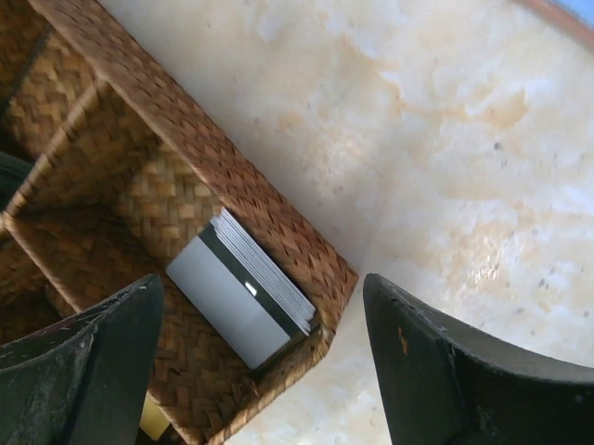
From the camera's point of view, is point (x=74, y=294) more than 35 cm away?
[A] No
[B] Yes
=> [A]
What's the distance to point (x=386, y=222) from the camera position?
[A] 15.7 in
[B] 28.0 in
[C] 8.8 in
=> [C]
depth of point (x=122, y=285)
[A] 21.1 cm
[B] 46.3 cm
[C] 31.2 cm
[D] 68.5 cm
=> [A]
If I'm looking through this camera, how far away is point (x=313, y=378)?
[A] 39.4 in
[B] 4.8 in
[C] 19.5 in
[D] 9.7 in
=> [D]
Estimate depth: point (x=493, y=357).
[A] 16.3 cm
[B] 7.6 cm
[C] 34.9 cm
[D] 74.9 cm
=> [B]
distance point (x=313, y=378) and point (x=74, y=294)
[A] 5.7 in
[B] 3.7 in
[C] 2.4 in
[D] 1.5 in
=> [A]
